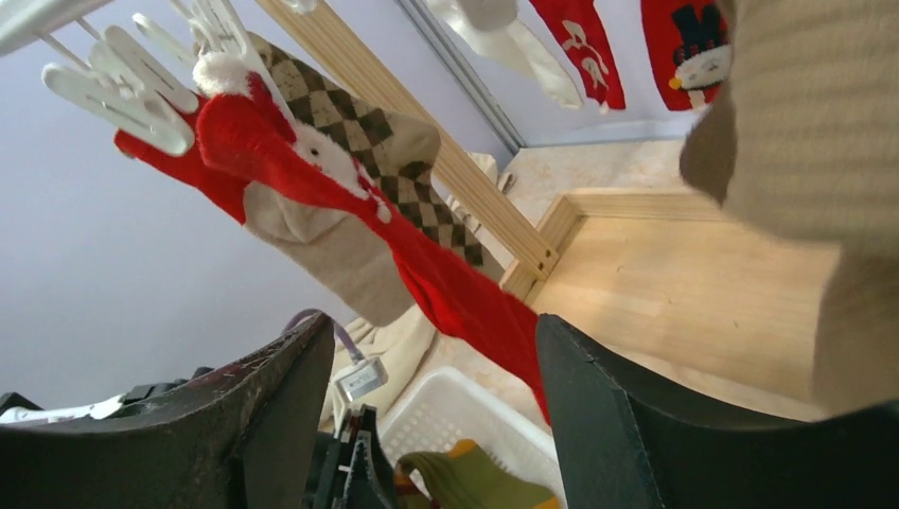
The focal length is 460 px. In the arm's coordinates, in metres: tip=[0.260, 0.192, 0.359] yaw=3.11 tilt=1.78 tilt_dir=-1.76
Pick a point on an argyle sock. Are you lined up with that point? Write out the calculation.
Argyle sock: pixel (466, 483)
Where the gripper would land if it went straight down: below the image
Gap right in the image ≈ -0.195 m
Gap up in the image ≈ 0.145 m
Image right, in the arm's axes = (cos(yaw), sin(yaw)) = (cos(3.11), sin(3.11)) = (-1.000, 0.032)
Image up, in the arm's axes = (-sin(yaw), cos(yaw)) = (-0.032, -1.000)
Move = gap right × image right + gap up × image up = -0.195 × (-1.000, 0.032) + 0.145 × (-0.032, -1.000) = (0.190, -0.151) m
Goal = tip + move = (0.260, 0.192) + (0.190, -0.151) = (0.450, 0.041) m
Length of the move = √(0.190² + (-0.151)²) = 0.243 m
Lined up (within 0.02 m)? 0.243 ≥ 0.02, so no
